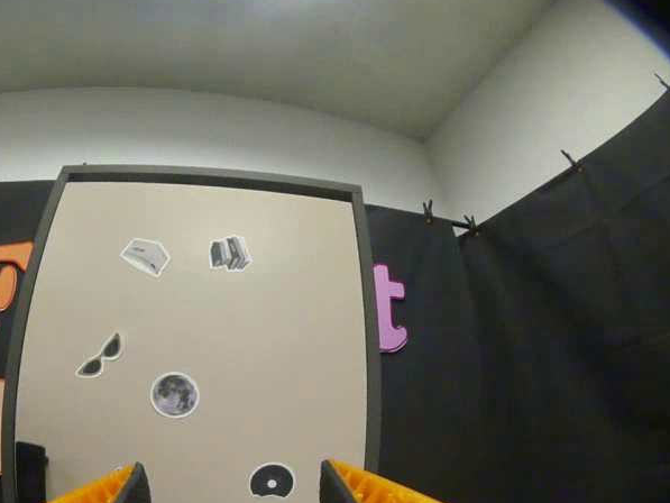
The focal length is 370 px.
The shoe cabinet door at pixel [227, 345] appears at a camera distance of 321 millimeters.
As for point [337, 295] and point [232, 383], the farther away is point [337, 295].
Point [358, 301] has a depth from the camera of 398 millimeters.
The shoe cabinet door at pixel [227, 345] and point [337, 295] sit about 132 millimeters from each other.
